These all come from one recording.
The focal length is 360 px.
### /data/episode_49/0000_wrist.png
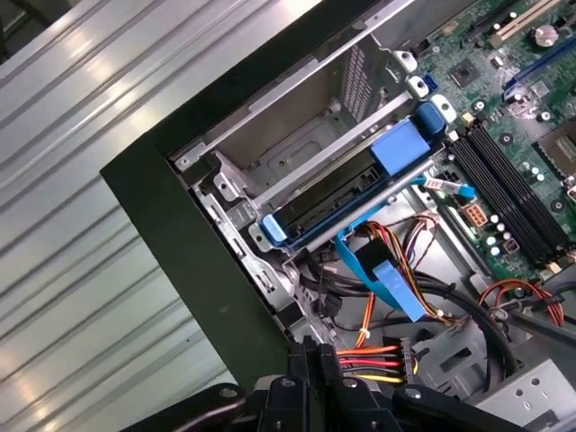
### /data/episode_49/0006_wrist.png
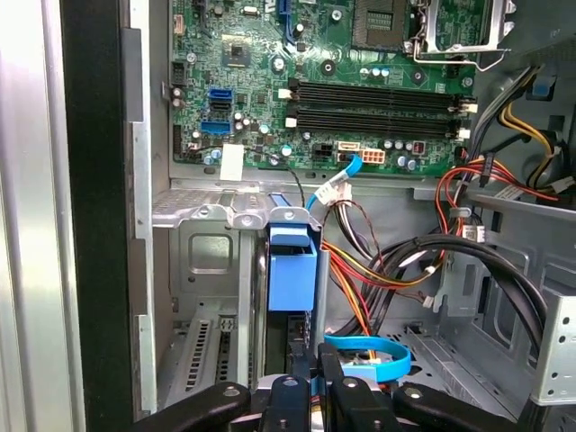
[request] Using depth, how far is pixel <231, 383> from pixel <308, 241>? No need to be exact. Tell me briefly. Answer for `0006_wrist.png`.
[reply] Estimated: 3 inches.
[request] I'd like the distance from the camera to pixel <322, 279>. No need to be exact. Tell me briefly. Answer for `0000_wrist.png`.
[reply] Close to 12 inches.
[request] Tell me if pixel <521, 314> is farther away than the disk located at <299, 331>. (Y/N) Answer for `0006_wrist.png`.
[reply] Y.
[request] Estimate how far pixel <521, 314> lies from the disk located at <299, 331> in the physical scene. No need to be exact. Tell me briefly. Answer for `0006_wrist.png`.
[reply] Around 6 inches.
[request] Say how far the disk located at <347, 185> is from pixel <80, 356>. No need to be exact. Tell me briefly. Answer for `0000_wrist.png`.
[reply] Somewhere around 14 inches.
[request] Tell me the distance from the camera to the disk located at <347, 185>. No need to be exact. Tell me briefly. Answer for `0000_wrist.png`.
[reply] That's 8 inches.
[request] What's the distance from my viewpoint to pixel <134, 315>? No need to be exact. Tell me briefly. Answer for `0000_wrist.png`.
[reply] Around 15 inches.
